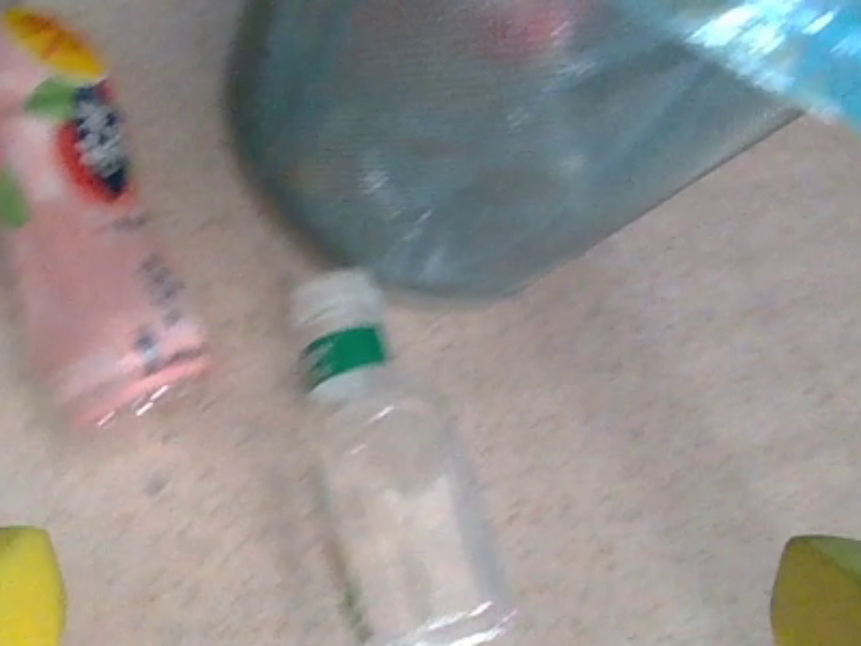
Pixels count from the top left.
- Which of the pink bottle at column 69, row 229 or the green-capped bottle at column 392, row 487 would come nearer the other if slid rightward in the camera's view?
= the pink bottle
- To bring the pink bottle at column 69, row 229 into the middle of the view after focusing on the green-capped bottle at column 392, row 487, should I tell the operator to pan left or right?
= left
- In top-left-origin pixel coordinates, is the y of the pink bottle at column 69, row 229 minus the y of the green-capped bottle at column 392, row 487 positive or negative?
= negative
